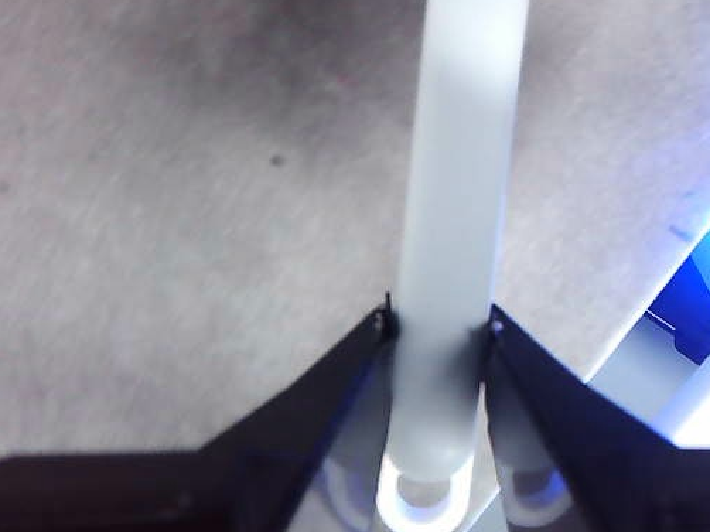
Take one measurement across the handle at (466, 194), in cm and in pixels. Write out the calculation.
Real size ≈ 1.7 cm
Opposite edges: (407, 190), (504, 198)
Apparent size = √((504 − 407)² + (198 − 190)²) = 97 px
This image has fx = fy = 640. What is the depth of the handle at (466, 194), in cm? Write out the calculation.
Depth = focal length × real size / apparent size = 640 × 1.7 / 97 = 11.2 cm
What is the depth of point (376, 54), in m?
0.241
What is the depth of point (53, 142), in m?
0.269
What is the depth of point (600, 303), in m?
0.248
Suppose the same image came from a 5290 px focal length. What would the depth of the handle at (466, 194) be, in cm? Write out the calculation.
Depth = focal length × real size / apparent size = 5290 × 1.7 / 97 = 92.7 cm
